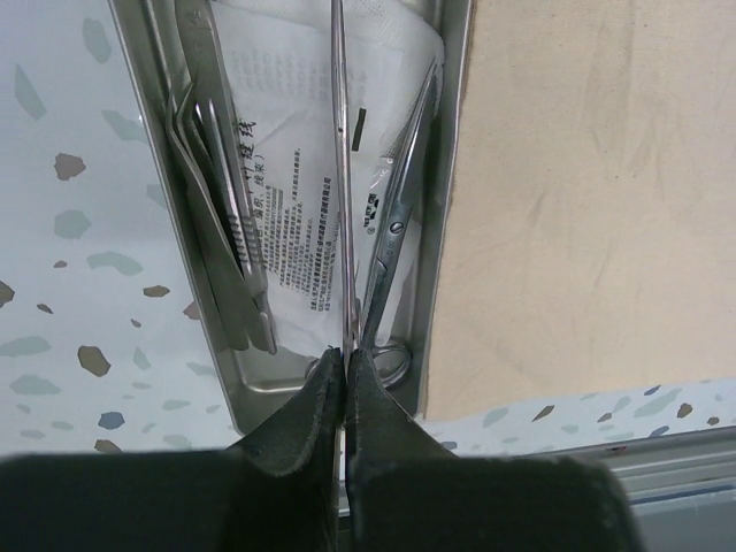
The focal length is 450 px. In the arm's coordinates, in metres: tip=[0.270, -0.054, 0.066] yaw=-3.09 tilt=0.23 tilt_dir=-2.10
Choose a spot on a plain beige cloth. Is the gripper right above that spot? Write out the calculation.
Plain beige cloth: pixel (589, 276)
Spot straight below the gripper: (341, 280)
Offset right in the image ≈ 0.119 m
Offset up in the image ≈ -0.017 m
Image right, in the arm's axes = (cos(yaw), sin(yaw)) = (cos(-3.09), sin(-3.09)) = (-0.999, -0.052)
Image up, in the arm's axes = (-sin(yaw), cos(yaw)) = (0.052, -0.999)
Move = offset right * image right + offset up * image up = 0.119 * (-0.999, -0.052) + (-0.017) * (0.052, -0.999) = (-0.120, 0.011) m
Target = tip + move = (0.270, -0.054) + (-0.120, 0.011) = (0.150, -0.043) m
Length of the move = sqrt((-0.120)^2 + 0.011^2) = 0.121 m
Lined up (within 0.02 m)? 0.121 >= 0.02, so no
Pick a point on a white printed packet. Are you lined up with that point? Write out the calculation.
White printed packet: pixel (277, 60)
Spot straight below the gripper: (341, 280)
Offset right in the image ≈ -0.016 m
Offset up in the image ≈ 0.080 m
Image right, in the arm's axes = (cos(yaw), sin(yaw)) = (cos(-3.09), sin(-3.09)) = (-0.999, -0.052)
Image up, in the arm's axes = (-sin(yaw), cos(yaw)) = (0.052, -0.999)
Move = offset right * image right + offset up * image up = -0.016 * (-0.999, -0.052) + 0.080 * (0.052, -0.999) = (0.020, -0.079) m
Target = tip + move = (0.270, -0.054) + (0.020, -0.079) = (0.290, -0.133) m
Length of the move = sqrt(0.020^2 + (-0.079)^2) = 0.081 m
Lined up (within 0.02 m)? 0.081 >= 0.02, so no
